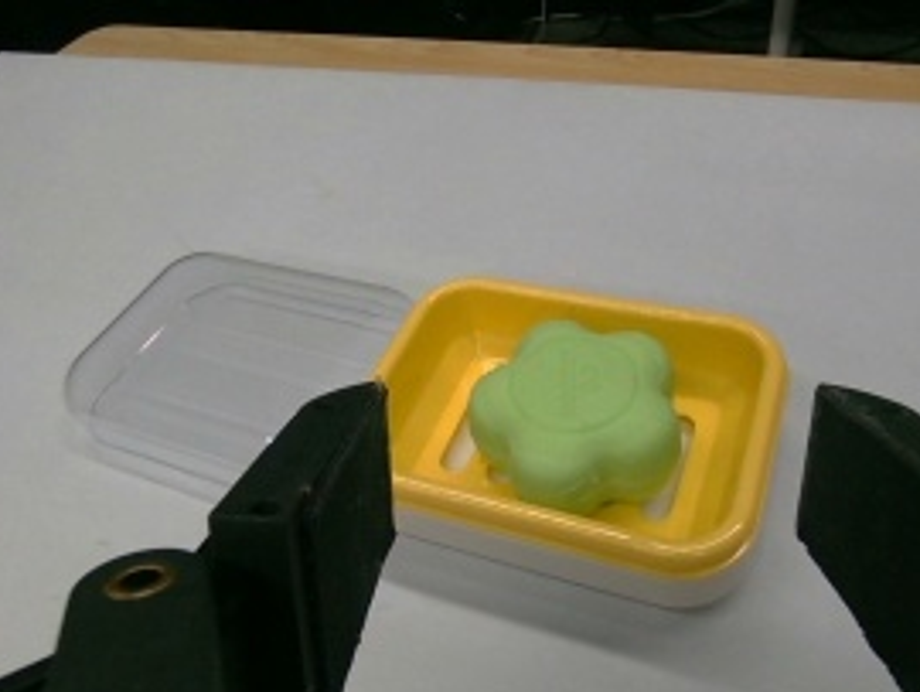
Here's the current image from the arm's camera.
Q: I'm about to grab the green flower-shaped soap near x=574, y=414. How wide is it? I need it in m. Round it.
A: 0.06 m
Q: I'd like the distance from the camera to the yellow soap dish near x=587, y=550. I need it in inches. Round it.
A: 8 in
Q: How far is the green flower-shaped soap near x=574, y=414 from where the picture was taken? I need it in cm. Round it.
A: 21 cm
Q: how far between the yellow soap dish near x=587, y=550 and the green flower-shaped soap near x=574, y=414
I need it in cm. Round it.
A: 4 cm
